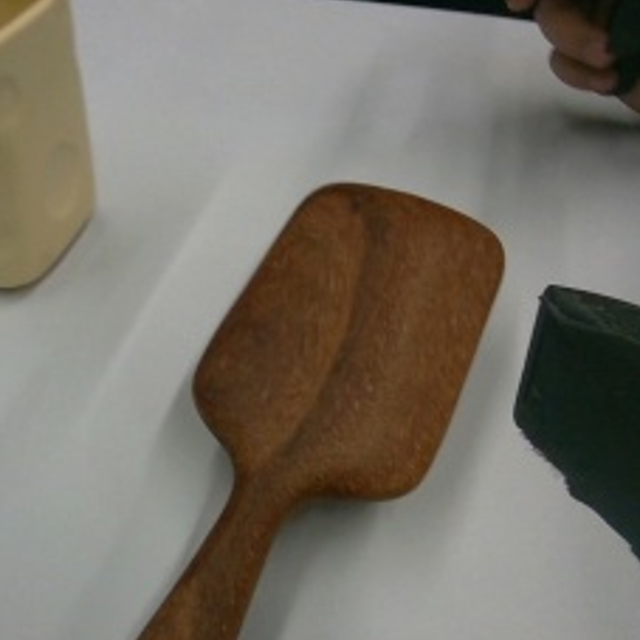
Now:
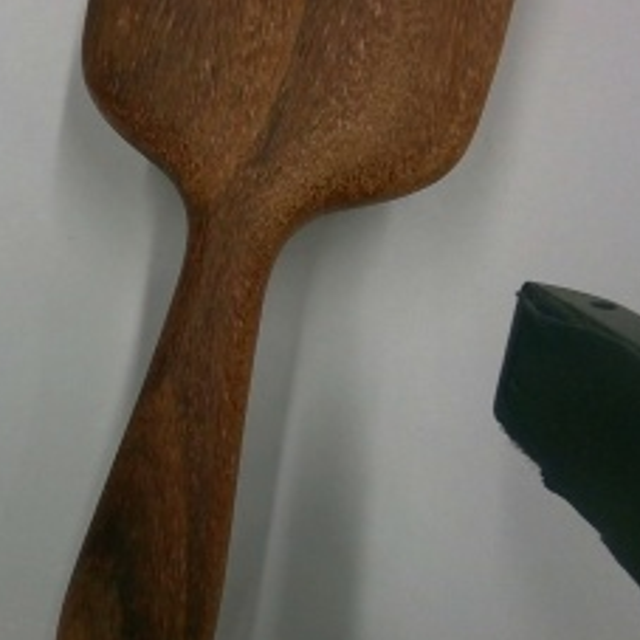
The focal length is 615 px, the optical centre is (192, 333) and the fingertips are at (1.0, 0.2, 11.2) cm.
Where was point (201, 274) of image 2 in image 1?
[234, 515]
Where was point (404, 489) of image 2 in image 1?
out of view
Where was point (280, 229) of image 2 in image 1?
[290, 500]
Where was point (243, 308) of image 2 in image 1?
[257, 544]
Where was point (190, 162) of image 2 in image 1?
[243, 446]
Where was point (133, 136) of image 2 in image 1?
[212, 424]
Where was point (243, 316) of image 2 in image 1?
[256, 550]
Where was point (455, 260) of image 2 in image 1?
[419, 571]
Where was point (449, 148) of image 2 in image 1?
[407, 476]
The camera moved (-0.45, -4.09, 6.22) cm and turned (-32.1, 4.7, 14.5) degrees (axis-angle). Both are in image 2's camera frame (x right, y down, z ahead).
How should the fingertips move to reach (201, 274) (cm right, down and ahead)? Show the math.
Same point in image 1: (234, 515)
Lens distortion: small
Without the rotation = (234, 515) rotated by (32.1, -4.7, -14.5) degrees = (182, 155)
Parallax in y = 155 - 274 = -119 px
Pixels from centre = 155 - 333 = -178 px
Depth = (focal length * move down - pixels from centre * move ahead) / parallax = (615 * (-4.09) - (-178) * 6.22) / (-119) = (-2515.35 - (-1107.16)) / (-119) = -1408.19 / (-119) = 11.8 cm
Right of the camera = (x - centre x) * depth / focal length = (201 - 192) * 11.8 / 615 = 0.2 cm
Down from the camera = (y - centre y) * depth / focal length = (274 - 333) * 11.8 / 615 = -1.1 cm
From the fingertips = (right, down, depth) - fingertips = (0.2, -1.1, 11.8) - (1.0, 0.2, 11.2) = (-0.8, -1.3, 0.6) cm
Would the fingertips close on that exact spot? maybe
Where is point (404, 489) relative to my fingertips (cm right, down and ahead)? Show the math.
Same point in image 1: out of view, so can't triangulate
Depth ~ 14.0 cm
Right of the camera = (x - centre x) * depth / focal length = (404 - 192) * 14.0 / 615 = 4.8 cm
Down from the camera = (y - centre y) * depth / focal length = (489 - 333) * 14.0 / 615 = 3.6 cm
From the fingertips = (right, down, depth) - fingertips = (4.8, 3.6, 14.0) - (1.0, 0.2, 11.2) = (3.8, 3.4, 2.8) cm
Would the fingertips close on that exact spot? no
